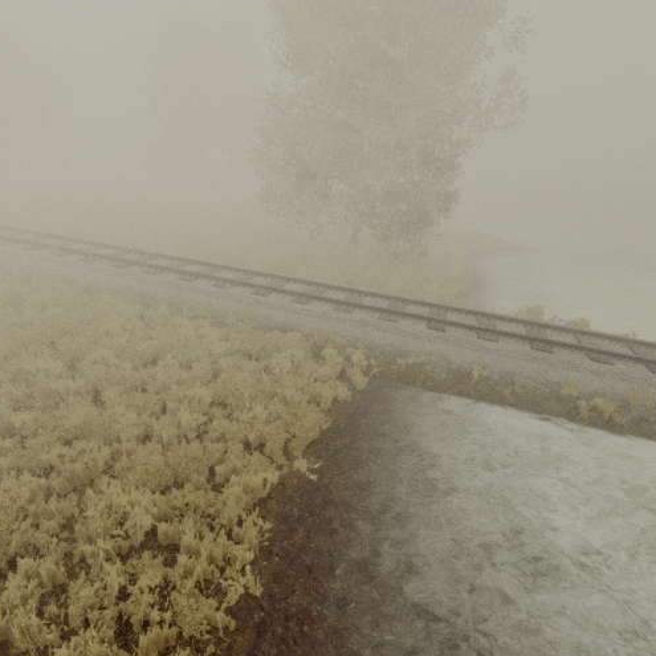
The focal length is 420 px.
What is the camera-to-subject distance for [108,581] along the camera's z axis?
14.2 ft

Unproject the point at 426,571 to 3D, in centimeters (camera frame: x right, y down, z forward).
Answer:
(131, 328, 560)

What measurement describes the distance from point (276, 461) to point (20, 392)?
5072 mm

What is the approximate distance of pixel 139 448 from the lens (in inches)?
251

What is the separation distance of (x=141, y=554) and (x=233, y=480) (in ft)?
5.40

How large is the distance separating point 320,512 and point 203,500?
5.91 feet

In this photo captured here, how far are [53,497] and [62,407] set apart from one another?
7.28 feet

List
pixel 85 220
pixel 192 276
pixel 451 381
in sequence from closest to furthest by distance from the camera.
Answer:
pixel 451 381
pixel 192 276
pixel 85 220

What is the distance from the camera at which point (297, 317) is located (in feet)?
41.2

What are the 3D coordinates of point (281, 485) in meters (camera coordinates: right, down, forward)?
(-0.76, 2.55, 6.67)

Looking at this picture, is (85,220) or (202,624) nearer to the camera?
(202,624)

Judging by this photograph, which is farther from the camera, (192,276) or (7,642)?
(192,276)

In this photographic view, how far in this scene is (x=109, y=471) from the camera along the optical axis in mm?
6321

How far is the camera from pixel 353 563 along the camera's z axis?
18.1 ft

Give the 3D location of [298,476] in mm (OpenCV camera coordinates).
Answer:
(-497, 2486, 6930)

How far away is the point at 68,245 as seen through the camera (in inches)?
676

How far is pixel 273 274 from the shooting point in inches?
607

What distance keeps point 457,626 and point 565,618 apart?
1.47 m

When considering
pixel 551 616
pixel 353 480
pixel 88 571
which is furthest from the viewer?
pixel 353 480

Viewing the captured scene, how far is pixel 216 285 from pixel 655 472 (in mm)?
12280

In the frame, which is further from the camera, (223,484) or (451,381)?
(451,381)

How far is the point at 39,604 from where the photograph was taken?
4.36 meters
